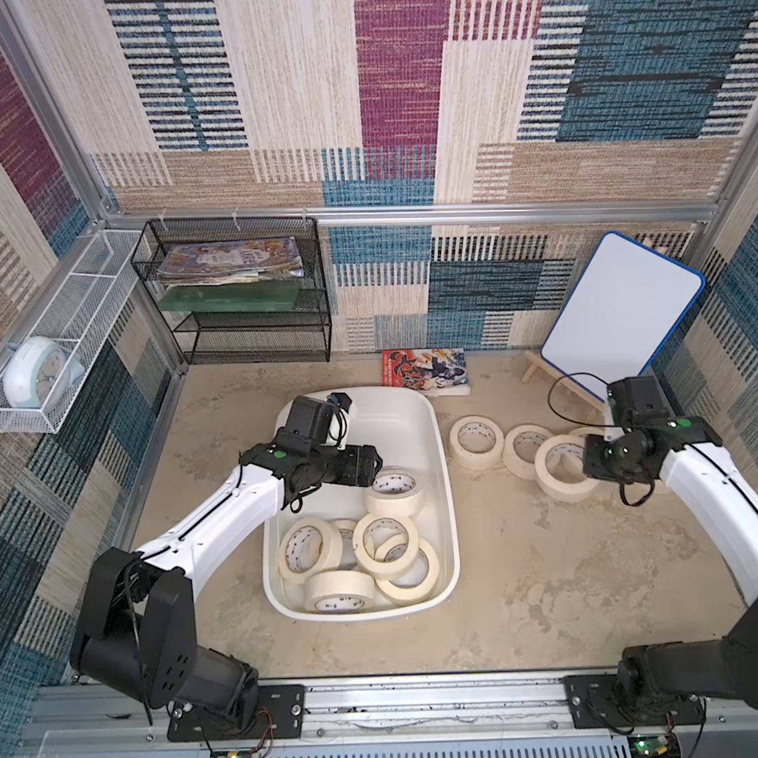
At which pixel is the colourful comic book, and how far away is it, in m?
(447, 369), 1.183 m
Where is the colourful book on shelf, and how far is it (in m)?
(265, 257), 0.877 m
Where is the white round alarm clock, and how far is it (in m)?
(39, 370), 0.634 m
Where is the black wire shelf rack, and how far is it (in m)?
(248, 290), 1.018 m
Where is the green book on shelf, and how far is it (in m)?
(254, 295), 1.017 m
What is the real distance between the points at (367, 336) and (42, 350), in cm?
71.4
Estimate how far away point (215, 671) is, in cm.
58.5
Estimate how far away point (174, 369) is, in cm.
126.0
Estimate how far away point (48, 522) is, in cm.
80.3
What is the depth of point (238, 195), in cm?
94.5
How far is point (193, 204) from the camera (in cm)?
95.4
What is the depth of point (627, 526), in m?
0.940
